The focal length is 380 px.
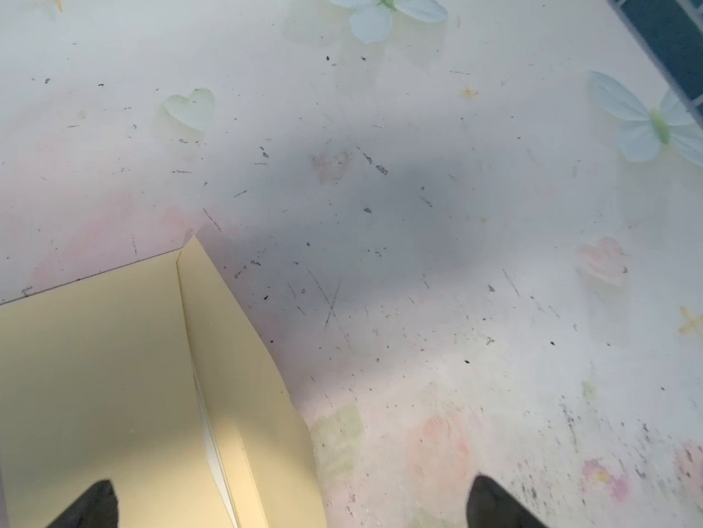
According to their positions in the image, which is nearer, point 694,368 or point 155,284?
point 155,284

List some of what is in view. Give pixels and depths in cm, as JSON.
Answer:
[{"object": "envelope", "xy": [115, 404], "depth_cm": 17.6}, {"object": "pale strip", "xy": [218, 470], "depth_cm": 18.0}]

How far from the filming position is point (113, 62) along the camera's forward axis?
244 millimetres

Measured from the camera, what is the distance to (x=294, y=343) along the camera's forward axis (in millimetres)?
213

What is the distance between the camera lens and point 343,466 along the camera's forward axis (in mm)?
198

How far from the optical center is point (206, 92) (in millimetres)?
255

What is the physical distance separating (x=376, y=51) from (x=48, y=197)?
25.5 centimetres

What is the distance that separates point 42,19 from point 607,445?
45.2 centimetres

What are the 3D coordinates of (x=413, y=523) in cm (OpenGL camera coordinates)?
(3.0, -12.6, -19.9)

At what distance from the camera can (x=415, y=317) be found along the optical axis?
0.24m

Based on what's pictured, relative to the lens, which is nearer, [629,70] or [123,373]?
[123,373]

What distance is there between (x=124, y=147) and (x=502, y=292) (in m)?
0.26

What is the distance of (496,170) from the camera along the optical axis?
296mm

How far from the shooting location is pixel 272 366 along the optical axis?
8.06 inches

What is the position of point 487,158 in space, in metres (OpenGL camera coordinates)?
(0.096, 0.071, -0.298)

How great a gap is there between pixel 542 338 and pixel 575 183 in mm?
120

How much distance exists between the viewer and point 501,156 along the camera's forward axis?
0.30 metres

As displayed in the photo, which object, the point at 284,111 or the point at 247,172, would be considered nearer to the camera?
the point at 247,172
